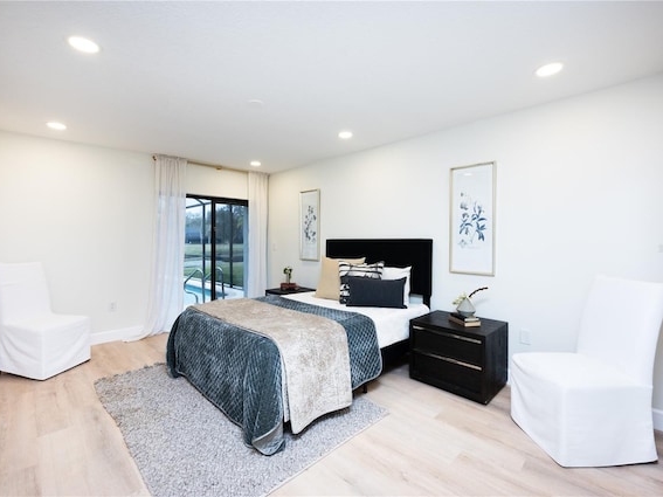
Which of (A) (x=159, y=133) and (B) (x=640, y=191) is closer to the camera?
(B) (x=640, y=191)

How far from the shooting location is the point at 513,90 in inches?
101

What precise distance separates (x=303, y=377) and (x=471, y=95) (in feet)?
8.05

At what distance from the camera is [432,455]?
6.58ft

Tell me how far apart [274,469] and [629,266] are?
9.00 ft

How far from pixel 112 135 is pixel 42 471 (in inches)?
123

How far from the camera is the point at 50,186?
3699 millimetres

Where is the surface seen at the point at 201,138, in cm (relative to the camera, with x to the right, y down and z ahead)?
(-145, -123, 371)

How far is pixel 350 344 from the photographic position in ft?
8.40

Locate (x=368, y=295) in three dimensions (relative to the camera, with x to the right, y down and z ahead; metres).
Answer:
(0.36, 0.46, 3.26)

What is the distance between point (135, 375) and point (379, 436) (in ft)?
7.55

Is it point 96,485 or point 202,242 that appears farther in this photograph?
point 202,242

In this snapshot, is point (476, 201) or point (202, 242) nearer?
point (476, 201)

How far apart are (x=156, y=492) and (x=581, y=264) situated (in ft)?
10.4

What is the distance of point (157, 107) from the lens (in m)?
2.83

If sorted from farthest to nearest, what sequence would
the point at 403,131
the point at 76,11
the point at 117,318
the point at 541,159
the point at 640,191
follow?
the point at 117,318 > the point at 403,131 > the point at 541,159 > the point at 640,191 > the point at 76,11

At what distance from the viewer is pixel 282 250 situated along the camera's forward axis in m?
5.48

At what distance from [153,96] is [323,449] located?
285 cm

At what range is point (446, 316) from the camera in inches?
125

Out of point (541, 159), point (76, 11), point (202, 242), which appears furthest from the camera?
point (202, 242)

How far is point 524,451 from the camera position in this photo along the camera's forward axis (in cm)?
205

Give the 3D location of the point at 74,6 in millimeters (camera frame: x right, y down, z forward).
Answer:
(-1268, -1192, 1623)

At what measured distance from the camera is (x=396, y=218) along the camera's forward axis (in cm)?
387
